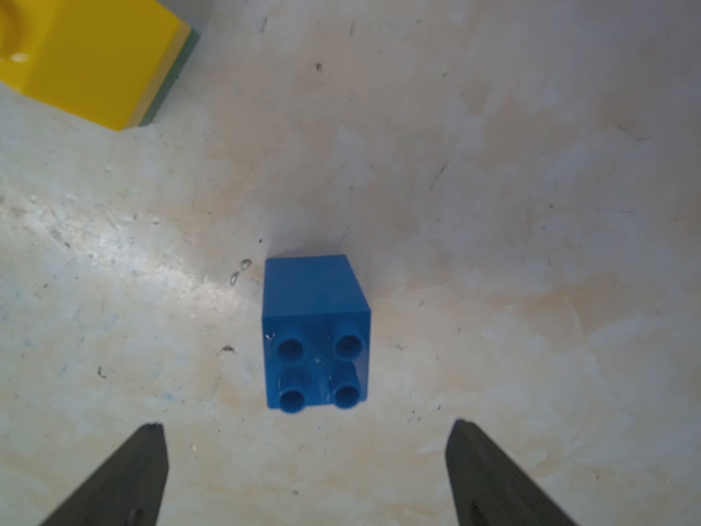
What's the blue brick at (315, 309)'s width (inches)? Roughly 1.2 inches.
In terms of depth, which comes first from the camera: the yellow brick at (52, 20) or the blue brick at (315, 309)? The yellow brick.
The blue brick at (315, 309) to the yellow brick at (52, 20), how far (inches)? Roughly 3.5 inches.
